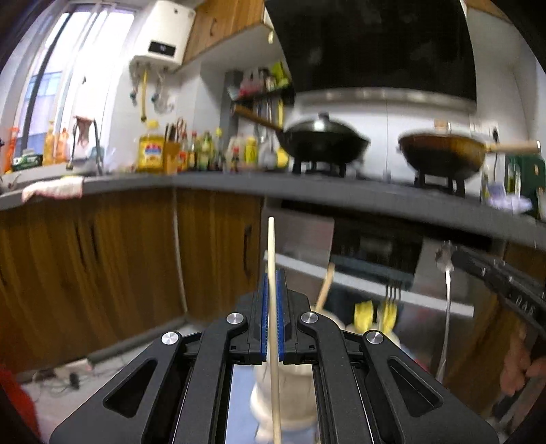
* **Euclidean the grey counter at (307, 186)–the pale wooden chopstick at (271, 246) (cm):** 29.8
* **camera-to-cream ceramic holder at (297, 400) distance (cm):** 14.7
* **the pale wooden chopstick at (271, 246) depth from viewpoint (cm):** 14.7
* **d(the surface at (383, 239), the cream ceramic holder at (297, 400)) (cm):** 32.8
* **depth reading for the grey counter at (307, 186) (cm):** 42.1
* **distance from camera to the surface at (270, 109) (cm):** 105.3
